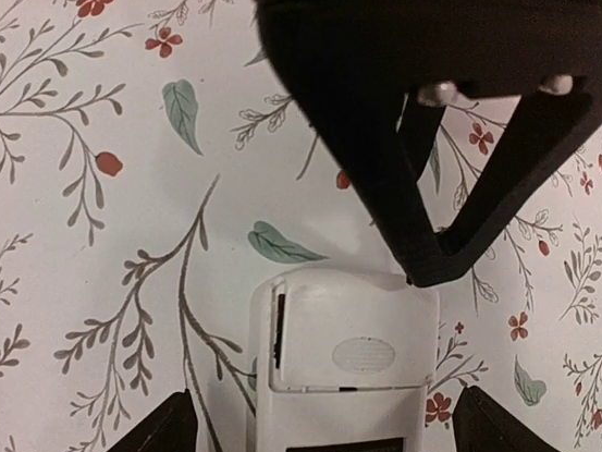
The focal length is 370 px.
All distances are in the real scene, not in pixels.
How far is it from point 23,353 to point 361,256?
4.98 inches

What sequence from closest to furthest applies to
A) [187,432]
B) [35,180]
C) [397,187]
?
[397,187] < [187,432] < [35,180]

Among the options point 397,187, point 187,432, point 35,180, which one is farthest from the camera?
point 35,180

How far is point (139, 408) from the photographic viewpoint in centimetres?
10.5

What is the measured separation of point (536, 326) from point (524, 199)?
0.10 metres

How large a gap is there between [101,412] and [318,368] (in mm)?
75

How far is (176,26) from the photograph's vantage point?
0.436 feet

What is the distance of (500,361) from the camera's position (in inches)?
5.10

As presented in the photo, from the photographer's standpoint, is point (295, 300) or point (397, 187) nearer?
point (397, 187)

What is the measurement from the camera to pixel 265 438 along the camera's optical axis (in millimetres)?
95

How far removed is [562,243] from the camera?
0.15 meters

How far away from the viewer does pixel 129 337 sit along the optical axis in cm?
10.9

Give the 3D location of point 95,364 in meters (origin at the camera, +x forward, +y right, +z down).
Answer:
(0.105, -0.069, 0.046)

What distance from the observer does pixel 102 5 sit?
0.13 metres

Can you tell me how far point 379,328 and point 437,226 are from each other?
51 mm

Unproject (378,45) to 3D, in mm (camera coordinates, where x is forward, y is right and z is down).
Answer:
(36, 8, -19)

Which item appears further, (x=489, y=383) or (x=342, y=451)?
(x=489, y=383)

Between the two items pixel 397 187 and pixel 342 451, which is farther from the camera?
pixel 342 451

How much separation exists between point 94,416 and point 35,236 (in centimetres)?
6.5

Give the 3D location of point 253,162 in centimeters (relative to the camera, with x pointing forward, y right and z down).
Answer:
(12.7, -1.7, -2.2)

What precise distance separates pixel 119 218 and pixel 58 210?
0.02m

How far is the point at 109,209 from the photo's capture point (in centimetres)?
11.6

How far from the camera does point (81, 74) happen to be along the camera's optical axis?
0.400 ft
